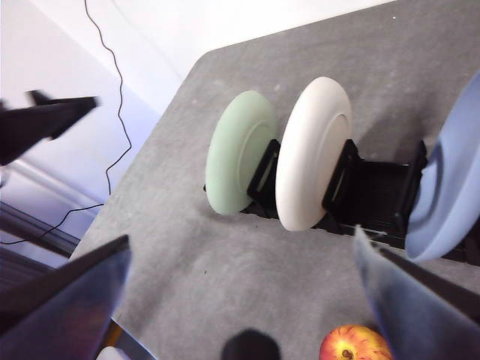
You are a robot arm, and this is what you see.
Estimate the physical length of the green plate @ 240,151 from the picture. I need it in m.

About 0.185 meters.

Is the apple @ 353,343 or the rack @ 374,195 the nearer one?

The apple is the nearer one.

